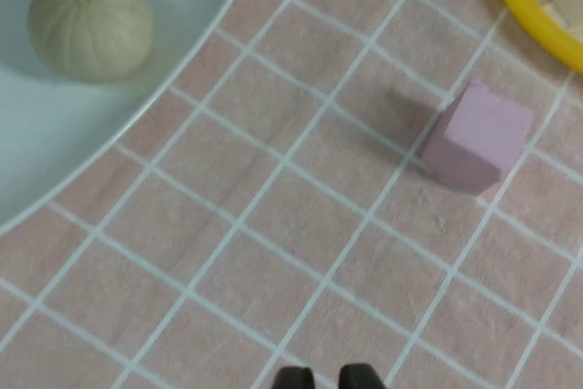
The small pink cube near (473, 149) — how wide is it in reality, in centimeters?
Around 4cm
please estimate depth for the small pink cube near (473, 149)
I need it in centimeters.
Around 30cm
